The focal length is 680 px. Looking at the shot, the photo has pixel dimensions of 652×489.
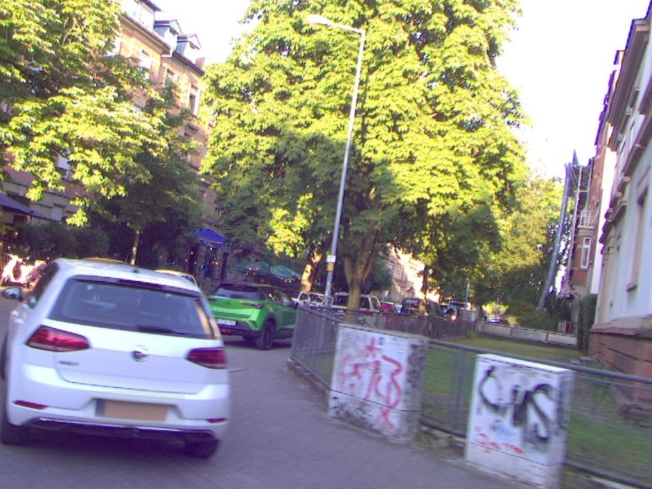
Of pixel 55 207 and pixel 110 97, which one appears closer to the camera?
pixel 110 97

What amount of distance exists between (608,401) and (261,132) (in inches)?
489

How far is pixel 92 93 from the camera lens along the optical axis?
19821 mm

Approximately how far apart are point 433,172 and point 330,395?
1112 centimetres

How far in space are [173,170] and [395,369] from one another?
69.8ft

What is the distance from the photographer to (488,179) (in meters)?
22.0

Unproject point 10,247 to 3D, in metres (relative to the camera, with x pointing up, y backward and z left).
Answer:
(-0.09, -23.91, 11.52)

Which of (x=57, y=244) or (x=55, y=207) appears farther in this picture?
(x=55, y=207)

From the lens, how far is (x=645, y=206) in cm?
1420

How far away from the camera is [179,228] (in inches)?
1280

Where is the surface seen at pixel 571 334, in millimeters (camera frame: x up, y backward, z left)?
(-5599, -45582, -15557)

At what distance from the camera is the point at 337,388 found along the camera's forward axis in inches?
319

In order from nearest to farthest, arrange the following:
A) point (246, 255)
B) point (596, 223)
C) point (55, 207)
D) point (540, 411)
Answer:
point (540, 411) → point (55, 207) → point (596, 223) → point (246, 255)

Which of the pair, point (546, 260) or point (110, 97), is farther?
point (546, 260)

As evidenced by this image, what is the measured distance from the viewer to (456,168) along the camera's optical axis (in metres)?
19.8

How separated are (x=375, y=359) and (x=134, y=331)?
11.2 feet

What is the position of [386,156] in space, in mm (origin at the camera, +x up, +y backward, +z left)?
(2669, -21964, -1868)

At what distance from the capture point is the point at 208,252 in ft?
171

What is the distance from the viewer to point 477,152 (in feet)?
72.2

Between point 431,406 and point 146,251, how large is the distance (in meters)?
25.6

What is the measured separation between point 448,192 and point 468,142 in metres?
1.62

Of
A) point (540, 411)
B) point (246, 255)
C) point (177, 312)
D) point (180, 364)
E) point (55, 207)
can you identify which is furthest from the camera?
point (246, 255)

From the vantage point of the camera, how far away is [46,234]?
95.5 feet
